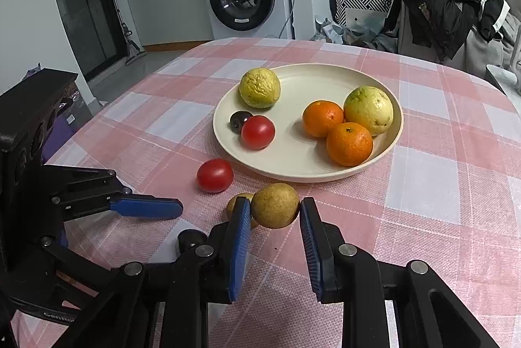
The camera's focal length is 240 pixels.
The plate sits 8.8 in from the camera.
In this photo, of the red tomato at column 257, row 132 and the large orange at column 348, row 142, the more distant one is the red tomato.
The red tomato at column 257, row 132 has a width of 1.3 in.
